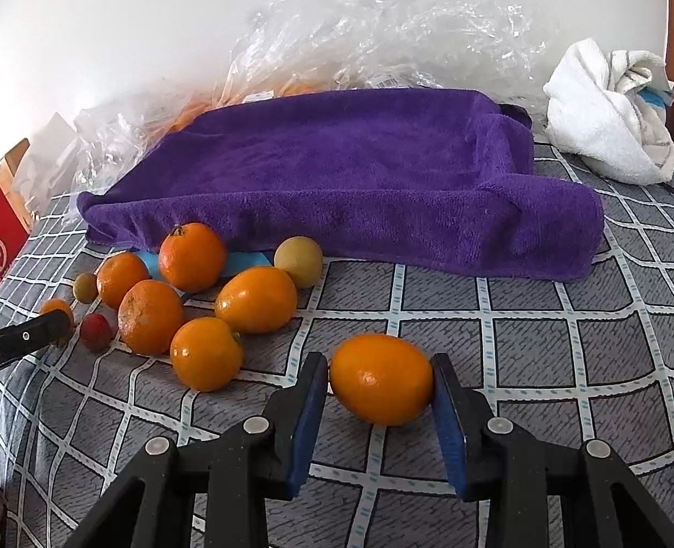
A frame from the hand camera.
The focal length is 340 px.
**Tell me the distance between the camera and the point at (157, 115). Round it.**
0.38 metres

**the depth at the oval orange seen at (381, 378)? Round it.**
0.10 metres

**Which of the two, the point at (279, 184) or the point at (356, 42), is further from the camera?**
The point at (356, 42)

**Report the point-to-point distance between the point at (536, 450) and the oval orange seen at (381, 378). Round it.**
0.05 metres

**How far apart are the point at (356, 42) and the point at (208, 313) in real space, point to point? Round it.**
0.38 metres

